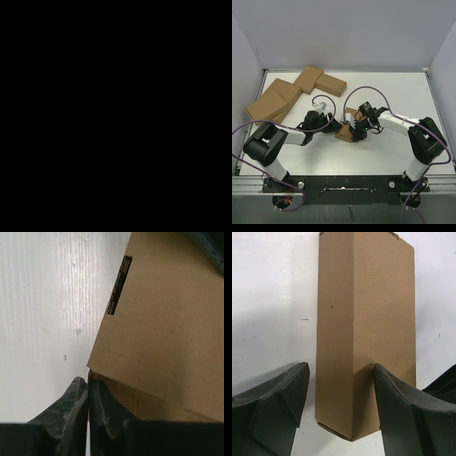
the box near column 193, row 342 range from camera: 11.7 cm.
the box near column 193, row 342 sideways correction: Right: 5.1 cm.
